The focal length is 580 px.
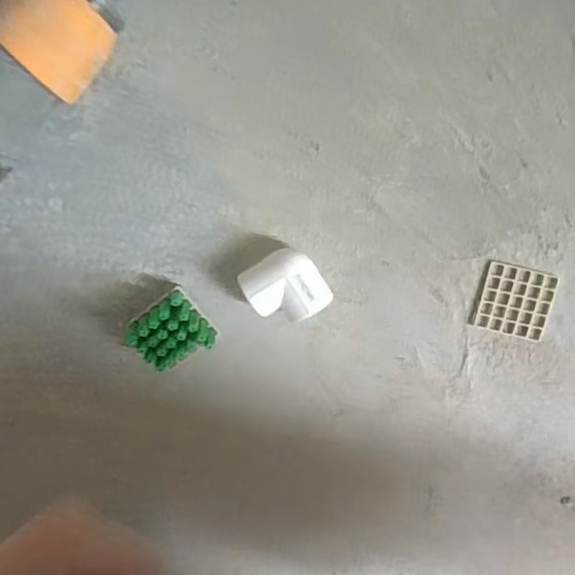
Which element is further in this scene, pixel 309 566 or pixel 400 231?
pixel 309 566

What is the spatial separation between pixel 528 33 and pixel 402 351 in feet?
0.638

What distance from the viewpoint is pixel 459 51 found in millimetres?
328

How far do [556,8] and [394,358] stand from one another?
0.218 metres

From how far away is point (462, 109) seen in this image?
0.332m

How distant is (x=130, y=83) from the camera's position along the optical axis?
0.346 metres

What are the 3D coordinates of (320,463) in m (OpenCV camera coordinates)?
(0.021, 0.113, 0.371)

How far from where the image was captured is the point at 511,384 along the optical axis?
0.354 meters

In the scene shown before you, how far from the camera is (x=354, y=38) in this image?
329mm

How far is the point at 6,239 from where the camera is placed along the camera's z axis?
36.5 centimetres

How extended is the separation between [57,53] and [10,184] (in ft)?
0.324

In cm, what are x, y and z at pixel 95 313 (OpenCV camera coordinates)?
(-12.2, 1.6, 36.7)

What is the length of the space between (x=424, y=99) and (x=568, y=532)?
28.2 centimetres

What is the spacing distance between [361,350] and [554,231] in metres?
0.133

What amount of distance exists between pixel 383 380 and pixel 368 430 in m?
0.034

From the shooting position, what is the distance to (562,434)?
354 millimetres

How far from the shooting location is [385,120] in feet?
1.106

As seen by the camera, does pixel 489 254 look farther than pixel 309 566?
No

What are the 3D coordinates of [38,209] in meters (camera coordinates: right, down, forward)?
(-0.155, -0.048, 0.362)

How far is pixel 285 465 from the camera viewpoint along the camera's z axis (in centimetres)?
37.5
